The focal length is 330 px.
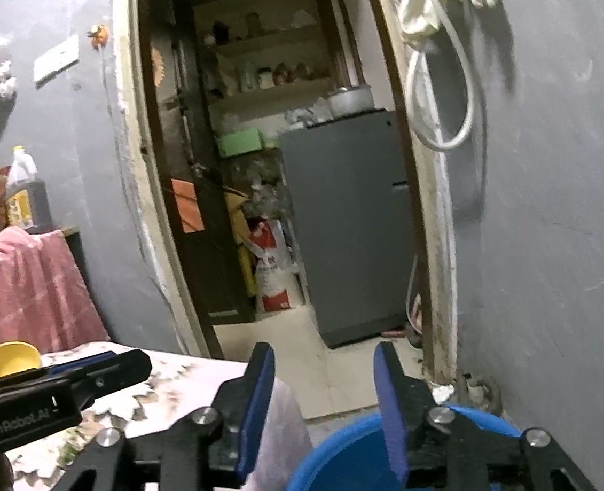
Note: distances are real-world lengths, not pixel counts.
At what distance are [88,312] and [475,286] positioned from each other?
1.03 metres

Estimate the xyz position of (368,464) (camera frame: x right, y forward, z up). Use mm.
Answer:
(85, 354, -285)

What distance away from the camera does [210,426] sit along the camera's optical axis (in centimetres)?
7.3

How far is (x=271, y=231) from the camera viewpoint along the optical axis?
1709mm

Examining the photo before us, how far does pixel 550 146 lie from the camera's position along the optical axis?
1.461 ft

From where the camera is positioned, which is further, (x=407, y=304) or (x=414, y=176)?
(x=407, y=304)

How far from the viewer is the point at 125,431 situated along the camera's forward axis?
0.978 feet

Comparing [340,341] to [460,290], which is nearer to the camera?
[460,290]

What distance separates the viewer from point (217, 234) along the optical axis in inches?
62.60

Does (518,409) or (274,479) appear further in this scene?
(518,409)

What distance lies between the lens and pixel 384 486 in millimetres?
369

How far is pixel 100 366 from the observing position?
0.14 meters

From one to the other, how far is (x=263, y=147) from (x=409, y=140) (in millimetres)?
1211

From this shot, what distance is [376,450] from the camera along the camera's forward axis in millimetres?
357

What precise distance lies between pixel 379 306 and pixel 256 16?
191.0cm

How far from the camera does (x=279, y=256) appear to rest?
1.72 m

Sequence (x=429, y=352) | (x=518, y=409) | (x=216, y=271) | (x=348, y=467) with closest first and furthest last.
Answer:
1. (x=348, y=467)
2. (x=518, y=409)
3. (x=429, y=352)
4. (x=216, y=271)

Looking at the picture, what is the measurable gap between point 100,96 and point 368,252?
1.02 metres

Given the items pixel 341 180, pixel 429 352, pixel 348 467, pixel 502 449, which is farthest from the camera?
pixel 341 180

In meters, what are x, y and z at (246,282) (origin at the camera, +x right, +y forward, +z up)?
(-0.295, 1.718, -0.192)

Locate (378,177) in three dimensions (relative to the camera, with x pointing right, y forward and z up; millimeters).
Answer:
(271, 1131, 244)

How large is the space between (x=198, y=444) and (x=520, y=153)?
709mm

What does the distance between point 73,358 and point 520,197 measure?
0.92m
